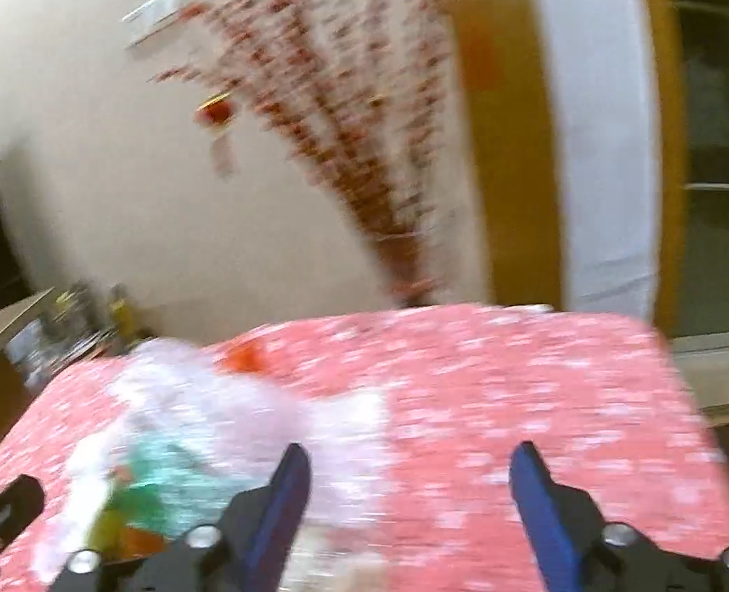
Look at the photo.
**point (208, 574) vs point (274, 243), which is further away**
Of point (208, 574) and point (274, 243), the more remote from the camera is point (274, 243).

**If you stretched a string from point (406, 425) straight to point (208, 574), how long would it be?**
A straight line from point (406, 425) to point (208, 574) would be 0.211 m long.

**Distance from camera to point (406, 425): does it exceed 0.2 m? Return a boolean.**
True

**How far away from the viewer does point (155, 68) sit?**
The depth of point (155, 68) is 0.791 m.

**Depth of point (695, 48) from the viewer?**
Looking through the camera, point (695, 48) is about 0.709 m away.

